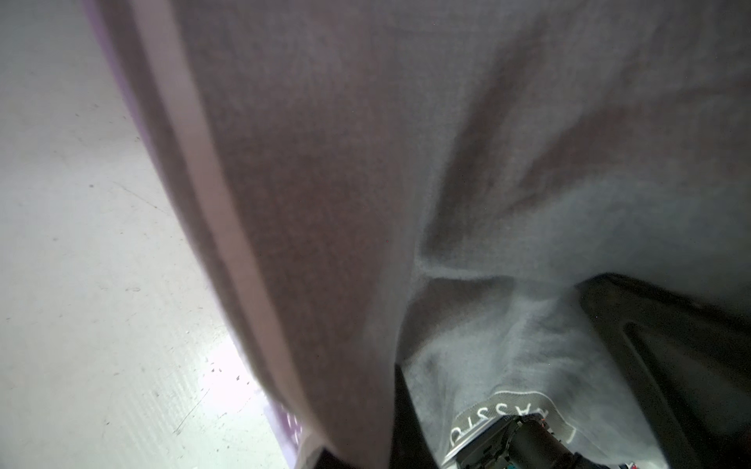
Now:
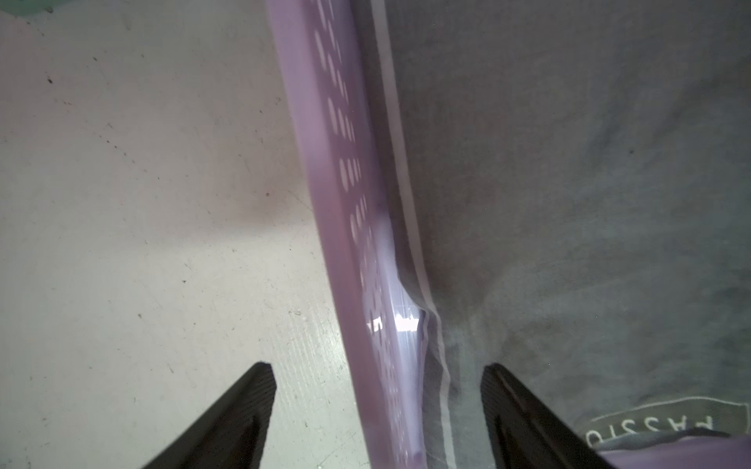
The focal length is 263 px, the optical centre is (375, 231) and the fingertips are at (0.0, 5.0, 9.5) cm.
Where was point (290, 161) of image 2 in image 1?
[113, 156]
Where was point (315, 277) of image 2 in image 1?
[153, 256]
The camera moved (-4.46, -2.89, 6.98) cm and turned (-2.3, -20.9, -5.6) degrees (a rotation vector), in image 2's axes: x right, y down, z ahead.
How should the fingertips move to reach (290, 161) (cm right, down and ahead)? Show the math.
In image 1: (113, 156)
Lens distortion: small
Corrected for the turn = (113, 156) rotated by (2.3, 20.9, 5.6) degrees = (263, 147)
Parallax in x = 263 - 290 = -27 px
Pixels from centre = 263 - 375 = -112 px
Depth = (focal length * move right - pixels from centre * move ahead) / parallax = (263 * (-4.46) - (-112) * 6.98) / (-27) = (-1172.98 - (-781.76)) / (-27) = -391.22 / (-27) = 14.5 cm
Right of the camera: about -4.7 cm
Down from the camera: about -3.6 cm
From the fingertips = (right, down, depth) - fingertips = (-4.7, -3.6, 14.5) - (0.0, 5.0, 9.5) = (-4.7, -8.6, 5.0) cm
Between the fingers? no
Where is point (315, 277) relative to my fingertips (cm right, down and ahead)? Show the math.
In image 1: (153, 256)
Lens distortion: small
Corrected for the turn = (153, 256) rotated by (2.3, 20.9, 5.6) degrees = (283, 228)
Parallax in y = 228 - 277 = -49 px
Pixels from centre = 228 - 231 = -3 px
Depth = (focal length * move down - pixels from centre * move ahead) / parallax = (263 * (-2.89) - (-3) * 6.98) / (-49) = (-760.07 - (-20.94)) / (-49) = -739.13 / (-49) = 15.1 cm
Right of the camera = (x - centre x) * depth / focal length = (315 - 375) * 15.1 / 263 = -3.4 cm
Down from the camera = (y - centre y) * depth / focal length = (277 - 231) * 15.1 / 263 = 2.6 cm
From the fingertips = (right, down, depth) - fingertips = (-3.4, 2.6, 15.1) - (0.0, 5.0, 9.5) = (-3.4, -2.4, 5.6) cm
Between the fingers? no
